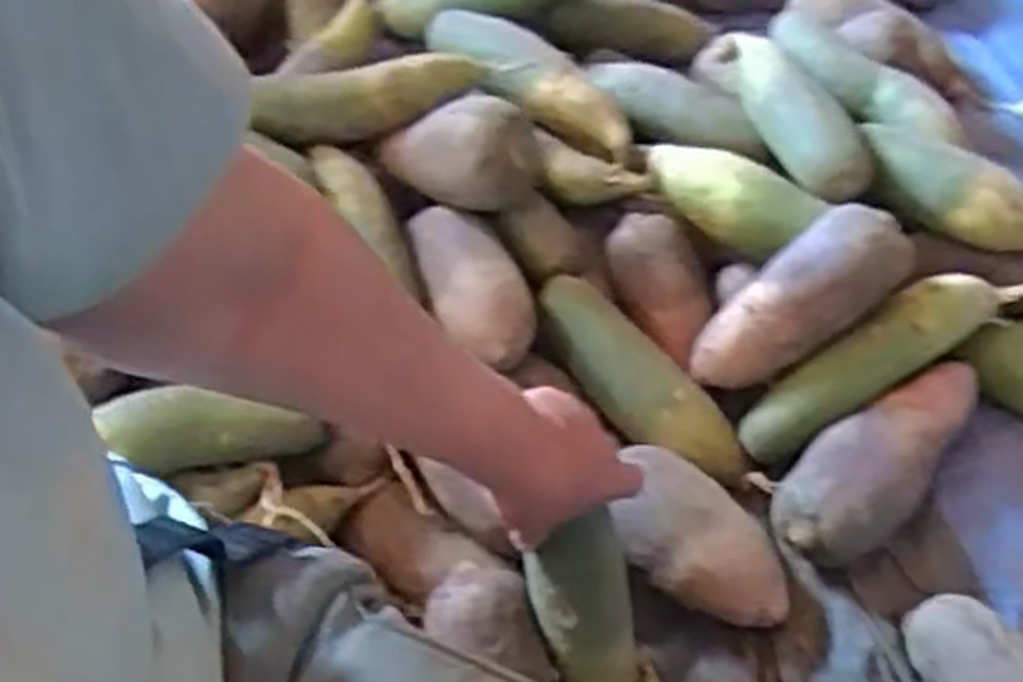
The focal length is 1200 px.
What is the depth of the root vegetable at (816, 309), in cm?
84.4
